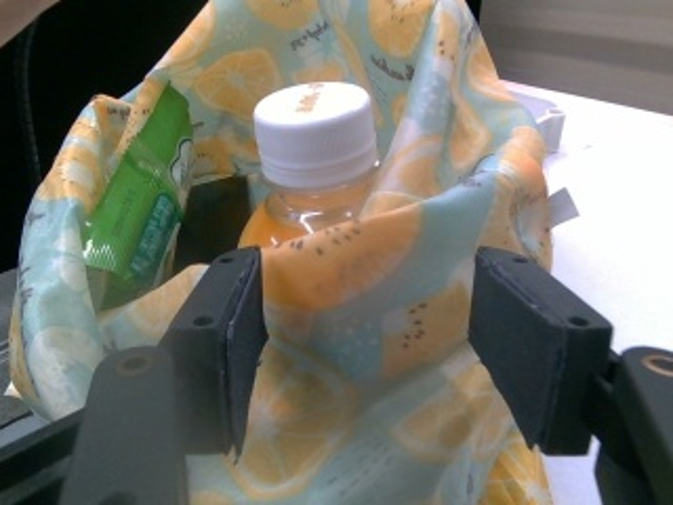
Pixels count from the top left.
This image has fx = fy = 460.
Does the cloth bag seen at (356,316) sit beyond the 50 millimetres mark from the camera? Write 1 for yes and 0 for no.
1
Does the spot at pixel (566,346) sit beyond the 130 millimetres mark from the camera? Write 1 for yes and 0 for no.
0
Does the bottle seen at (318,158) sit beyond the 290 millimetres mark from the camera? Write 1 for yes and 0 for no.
0
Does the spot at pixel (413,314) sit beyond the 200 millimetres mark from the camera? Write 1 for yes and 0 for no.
0
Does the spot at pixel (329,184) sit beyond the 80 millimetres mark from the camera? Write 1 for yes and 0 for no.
1
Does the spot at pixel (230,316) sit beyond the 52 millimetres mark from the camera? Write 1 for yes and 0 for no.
1
